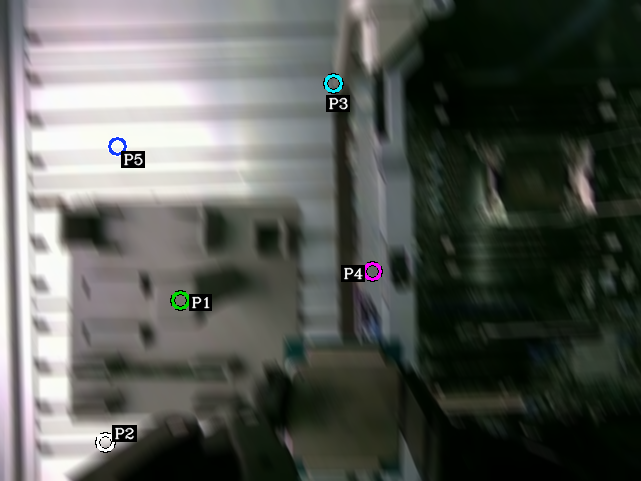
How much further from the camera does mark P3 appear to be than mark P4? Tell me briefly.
Around 120 mm deeper.
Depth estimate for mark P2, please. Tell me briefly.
Estimated at 382 mm.
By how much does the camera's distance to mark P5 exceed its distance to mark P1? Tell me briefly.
Just about 144 mm.
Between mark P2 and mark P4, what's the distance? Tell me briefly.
roughly 322 mm
